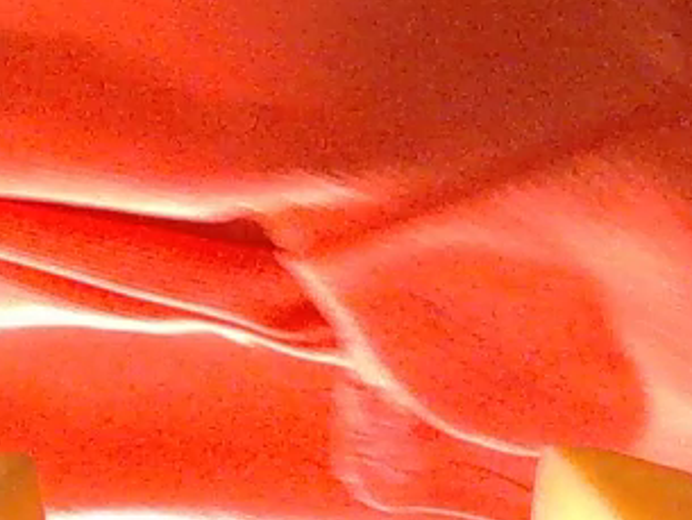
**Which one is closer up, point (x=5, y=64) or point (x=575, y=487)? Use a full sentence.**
In the depth comparison of point (x=5, y=64) and point (x=575, y=487), the closer one is point (x=575, y=487).

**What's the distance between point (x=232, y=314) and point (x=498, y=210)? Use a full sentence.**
distance from point (x=232, y=314) to point (x=498, y=210) is roughly 5.7 centimetres

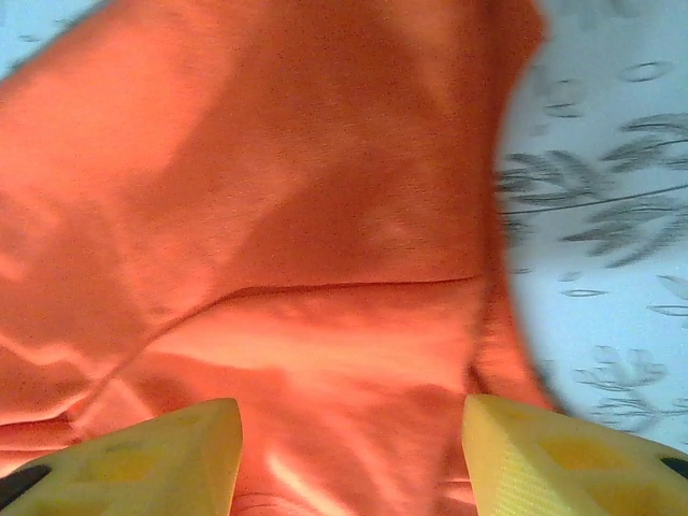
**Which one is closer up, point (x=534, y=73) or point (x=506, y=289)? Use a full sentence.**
In the depth comparison of point (x=534, y=73) and point (x=506, y=289), the closer one is point (x=534, y=73).

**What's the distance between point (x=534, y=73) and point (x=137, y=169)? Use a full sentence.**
distance from point (x=534, y=73) to point (x=137, y=169) is roughly 12.3 centimetres

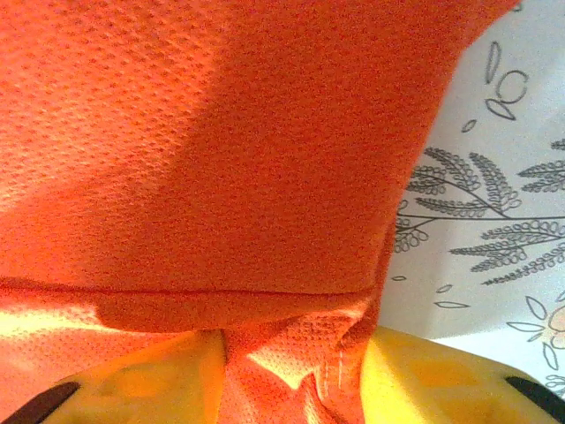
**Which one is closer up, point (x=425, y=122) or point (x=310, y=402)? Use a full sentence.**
In the depth comparison of point (x=425, y=122) and point (x=310, y=402), the closer one is point (x=425, y=122).

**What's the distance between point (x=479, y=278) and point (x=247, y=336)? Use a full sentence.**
distance from point (x=479, y=278) to point (x=247, y=336) is roughly 6.0 centimetres

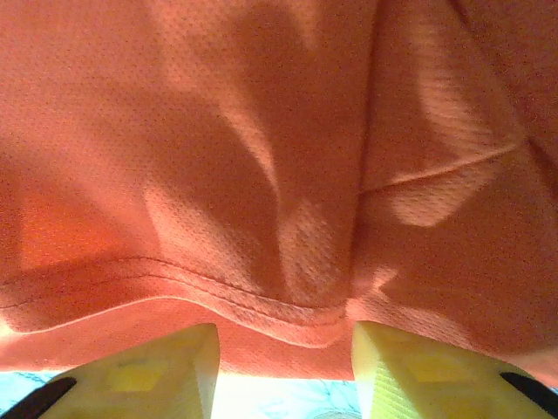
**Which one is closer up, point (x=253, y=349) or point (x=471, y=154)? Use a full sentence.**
In the depth comparison of point (x=253, y=349) and point (x=471, y=154), the closer one is point (x=471, y=154).

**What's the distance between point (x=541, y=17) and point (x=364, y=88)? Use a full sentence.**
distance from point (x=541, y=17) to point (x=364, y=88) is roughly 3.2 centimetres

